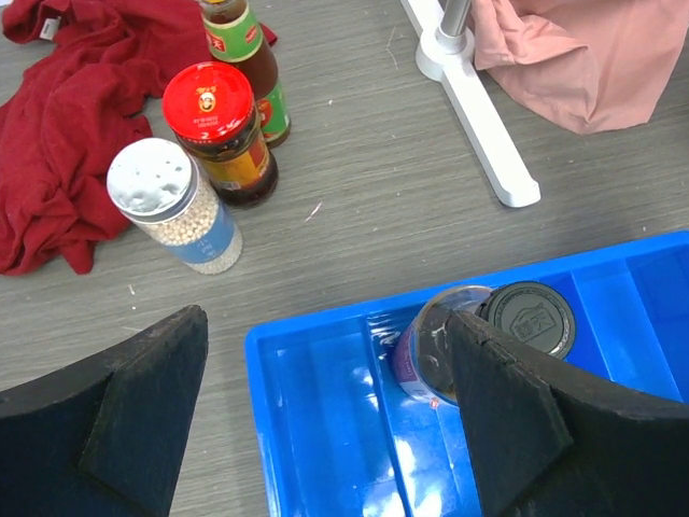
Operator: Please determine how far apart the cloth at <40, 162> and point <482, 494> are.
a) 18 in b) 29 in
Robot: a) 18 in
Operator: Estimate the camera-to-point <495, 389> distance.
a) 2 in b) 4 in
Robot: b) 4 in
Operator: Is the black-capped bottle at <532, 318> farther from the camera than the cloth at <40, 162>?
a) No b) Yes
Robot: a) No
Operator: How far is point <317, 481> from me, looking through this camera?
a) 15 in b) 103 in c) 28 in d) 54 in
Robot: a) 15 in
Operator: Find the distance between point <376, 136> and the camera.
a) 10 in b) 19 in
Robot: b) 19 in
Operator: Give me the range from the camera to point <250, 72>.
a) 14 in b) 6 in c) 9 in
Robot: a) 14 in
